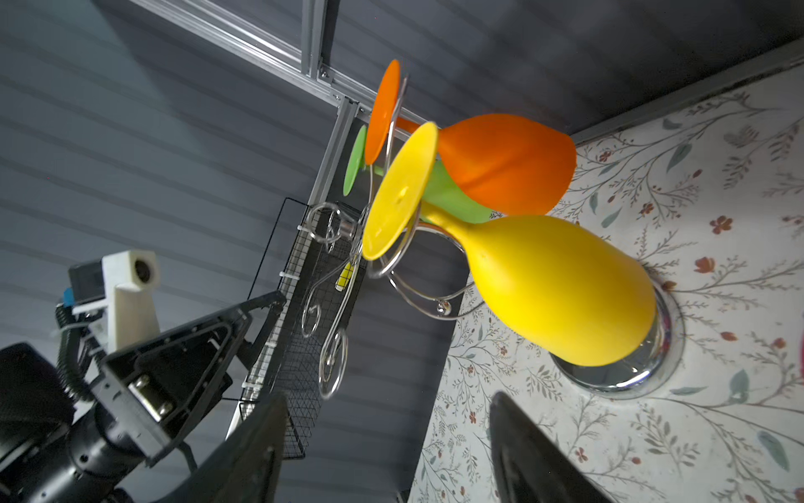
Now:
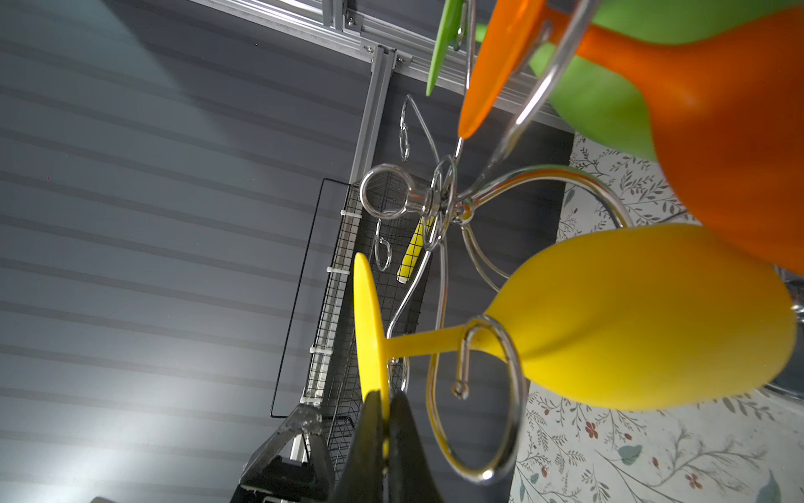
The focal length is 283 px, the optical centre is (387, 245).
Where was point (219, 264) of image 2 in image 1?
[181, 259]
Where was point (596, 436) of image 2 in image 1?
[474, 422]
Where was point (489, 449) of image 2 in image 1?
[406, 440]
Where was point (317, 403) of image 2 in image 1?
[257, 388]
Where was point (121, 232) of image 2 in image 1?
[90, 220]
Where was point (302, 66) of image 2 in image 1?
[278, 101]
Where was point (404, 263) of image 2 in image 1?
[342, 275]
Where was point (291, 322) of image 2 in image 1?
hidden
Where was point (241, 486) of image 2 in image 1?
moved
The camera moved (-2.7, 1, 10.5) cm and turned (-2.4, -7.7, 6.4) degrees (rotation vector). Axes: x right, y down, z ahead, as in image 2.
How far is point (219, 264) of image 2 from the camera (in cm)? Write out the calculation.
Match in image 1: (181, 259)
Lens distortion: small
Corrected for the turn = (181, 259) rotated by (2.4, 7.7, -6.4) degrees = (237, 265)
Shift in x = 237 - 219 = 18 px
Pixels from centre = 237 - 387 = -150 px
Depth = (focal length * move right - pixels from centre * move ahead) / shift = (283 * (-2.7) - (-150) * 10.5) / 18 = (-764.1 - (-1575)) / 18 = 810.9 / 18 = 45.0 cm
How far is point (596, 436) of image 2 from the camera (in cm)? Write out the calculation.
Match in image 1: (474, 422)
Lens distortion: small, but non-square pixels can throw off triangulation
Estimated depth ~ 37.0 cm
